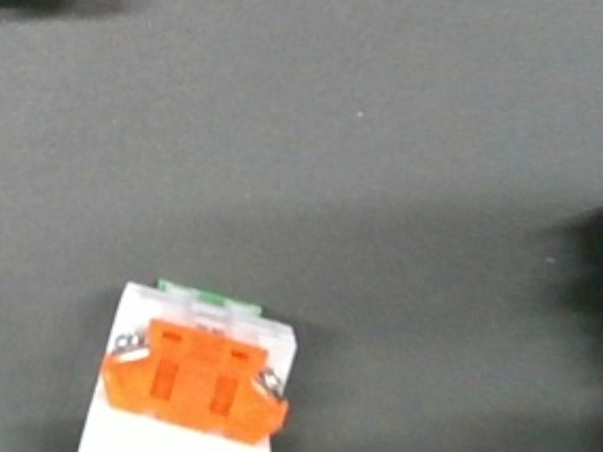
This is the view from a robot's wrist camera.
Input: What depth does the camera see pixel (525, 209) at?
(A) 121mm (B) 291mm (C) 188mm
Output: C
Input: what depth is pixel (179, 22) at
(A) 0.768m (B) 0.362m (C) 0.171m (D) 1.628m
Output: C
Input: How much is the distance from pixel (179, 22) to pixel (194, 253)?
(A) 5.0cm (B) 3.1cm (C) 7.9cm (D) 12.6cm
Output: A
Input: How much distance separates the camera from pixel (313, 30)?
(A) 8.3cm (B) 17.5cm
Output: B
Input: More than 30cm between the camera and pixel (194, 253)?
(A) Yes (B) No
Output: B
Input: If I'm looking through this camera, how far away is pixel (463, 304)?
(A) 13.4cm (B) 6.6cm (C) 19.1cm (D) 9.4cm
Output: C
